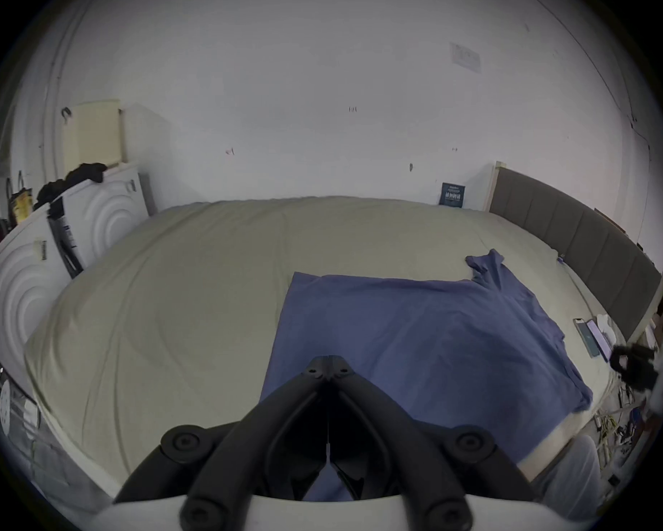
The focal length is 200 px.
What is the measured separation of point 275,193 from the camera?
1041 millimetres

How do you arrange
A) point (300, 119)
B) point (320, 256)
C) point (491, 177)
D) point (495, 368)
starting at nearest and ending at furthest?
point (495, 368)
point (320, 256)
point (300, 119)
point (491, 177)

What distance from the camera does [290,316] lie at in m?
0.340

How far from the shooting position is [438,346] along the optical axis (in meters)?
0.287

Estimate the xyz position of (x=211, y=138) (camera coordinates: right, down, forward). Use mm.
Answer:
(-640, -690, 839)

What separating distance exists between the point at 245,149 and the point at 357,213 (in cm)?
68.9

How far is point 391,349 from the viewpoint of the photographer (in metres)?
0.287

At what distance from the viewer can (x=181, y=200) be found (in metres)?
1.008

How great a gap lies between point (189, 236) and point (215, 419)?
0.609 metres

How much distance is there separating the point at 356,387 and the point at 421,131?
121.1 centimetres

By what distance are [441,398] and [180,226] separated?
0.947m

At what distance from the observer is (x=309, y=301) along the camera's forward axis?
369 mm

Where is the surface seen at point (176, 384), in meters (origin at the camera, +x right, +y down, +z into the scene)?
(-0.227, 0.174, 0.209)

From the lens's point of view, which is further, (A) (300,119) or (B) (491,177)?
(B) (491,177)

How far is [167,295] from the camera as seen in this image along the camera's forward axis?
0.358 metres

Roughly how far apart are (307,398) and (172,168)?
1402mm

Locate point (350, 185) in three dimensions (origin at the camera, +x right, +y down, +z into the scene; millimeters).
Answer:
(102, -428, 1038)

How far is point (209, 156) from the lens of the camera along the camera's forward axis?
2.928ft

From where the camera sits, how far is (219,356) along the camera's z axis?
0.263 metres

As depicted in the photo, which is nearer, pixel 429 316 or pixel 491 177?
pixel 429 316

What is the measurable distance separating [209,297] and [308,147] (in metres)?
0.873

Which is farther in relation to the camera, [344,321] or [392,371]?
[344,321]

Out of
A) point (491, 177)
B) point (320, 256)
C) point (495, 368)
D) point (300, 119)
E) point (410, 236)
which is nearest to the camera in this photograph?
point (495, 368)
